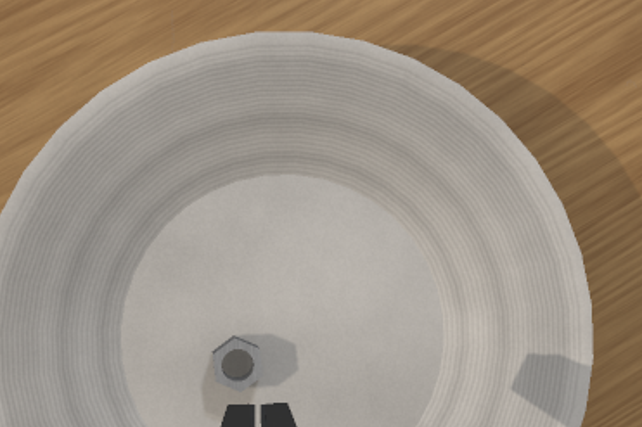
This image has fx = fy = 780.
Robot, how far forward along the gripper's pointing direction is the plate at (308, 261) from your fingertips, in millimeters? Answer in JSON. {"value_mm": 69}
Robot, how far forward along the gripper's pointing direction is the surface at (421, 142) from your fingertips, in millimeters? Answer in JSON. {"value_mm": 75}
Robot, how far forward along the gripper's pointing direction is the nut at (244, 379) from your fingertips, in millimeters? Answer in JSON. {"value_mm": 49}
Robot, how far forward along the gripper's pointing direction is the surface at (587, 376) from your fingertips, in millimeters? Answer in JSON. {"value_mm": 44}
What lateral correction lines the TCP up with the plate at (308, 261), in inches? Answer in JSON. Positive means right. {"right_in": 0.6}
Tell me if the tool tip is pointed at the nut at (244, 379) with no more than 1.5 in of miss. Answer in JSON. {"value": true}
